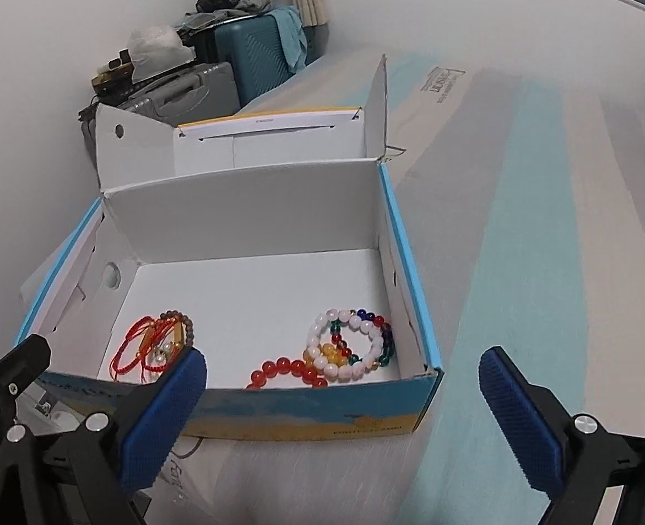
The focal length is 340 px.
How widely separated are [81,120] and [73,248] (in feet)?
2.28

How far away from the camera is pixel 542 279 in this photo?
0.34 metres

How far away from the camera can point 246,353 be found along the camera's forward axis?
318mm

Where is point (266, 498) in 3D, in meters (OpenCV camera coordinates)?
(-0.048, 0.191, 0.224)

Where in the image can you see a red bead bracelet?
(286, 367)

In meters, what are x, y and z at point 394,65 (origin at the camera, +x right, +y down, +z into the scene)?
(0.232, -0.659, 0.979)

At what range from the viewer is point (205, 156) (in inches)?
21.88

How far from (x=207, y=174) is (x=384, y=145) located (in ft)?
0.61

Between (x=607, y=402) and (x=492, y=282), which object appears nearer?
(x=607, y=402)

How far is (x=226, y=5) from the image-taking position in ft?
2.82

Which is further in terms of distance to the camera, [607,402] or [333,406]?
[607,402]

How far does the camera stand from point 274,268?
1.304 ft

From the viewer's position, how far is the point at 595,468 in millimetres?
44

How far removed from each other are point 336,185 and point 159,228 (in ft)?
0.73

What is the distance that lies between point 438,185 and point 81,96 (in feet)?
3.27

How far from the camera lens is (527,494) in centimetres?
18.8

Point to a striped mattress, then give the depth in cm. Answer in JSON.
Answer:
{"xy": [558, 240], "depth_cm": 38.5}

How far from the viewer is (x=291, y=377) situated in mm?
295

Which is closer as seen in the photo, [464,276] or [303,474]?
[303,474]

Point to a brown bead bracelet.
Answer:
(156, 339)
